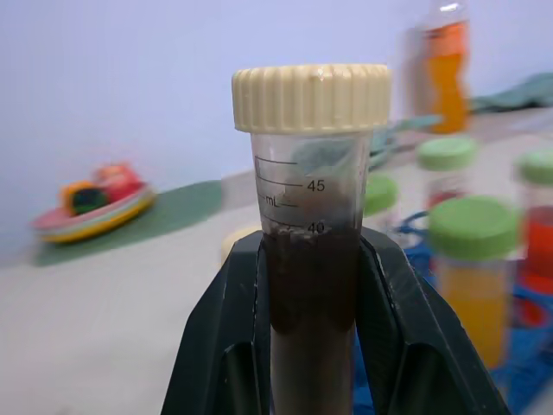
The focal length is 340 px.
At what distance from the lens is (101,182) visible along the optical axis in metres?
0.605

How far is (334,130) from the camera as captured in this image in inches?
2.55

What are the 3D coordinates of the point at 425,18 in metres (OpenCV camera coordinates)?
(0.253, -0.323, 0.572)

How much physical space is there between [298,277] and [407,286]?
24mm

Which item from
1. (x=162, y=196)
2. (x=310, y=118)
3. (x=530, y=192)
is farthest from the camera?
(x=162, y=196)

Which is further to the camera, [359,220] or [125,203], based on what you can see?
[125,203]

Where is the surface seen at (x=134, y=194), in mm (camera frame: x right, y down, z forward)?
(-241, -26, 580)

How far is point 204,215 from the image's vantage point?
0.530 metres

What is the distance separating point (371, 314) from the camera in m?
0.072

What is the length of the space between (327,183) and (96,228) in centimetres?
54.4

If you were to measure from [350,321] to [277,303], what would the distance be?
19 mm

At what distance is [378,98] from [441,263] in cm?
9.6

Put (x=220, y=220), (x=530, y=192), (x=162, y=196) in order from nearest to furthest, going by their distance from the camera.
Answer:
1. (x=530, y=192)
2. (x=220, y=220)
3. (x=162, y=196)

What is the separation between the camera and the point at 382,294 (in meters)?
0.066

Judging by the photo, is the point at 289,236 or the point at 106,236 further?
the point at 106,236

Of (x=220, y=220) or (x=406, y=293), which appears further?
(x=220, y=220)

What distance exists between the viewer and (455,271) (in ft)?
0.440

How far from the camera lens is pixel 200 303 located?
2.62 inches

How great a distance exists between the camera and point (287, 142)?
6.9cm

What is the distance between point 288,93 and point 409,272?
0.043m

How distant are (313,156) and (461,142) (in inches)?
7.11

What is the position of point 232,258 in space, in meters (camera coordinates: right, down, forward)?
(-0.010, 0.011, 0.077)

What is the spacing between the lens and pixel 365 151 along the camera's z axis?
0.073 m
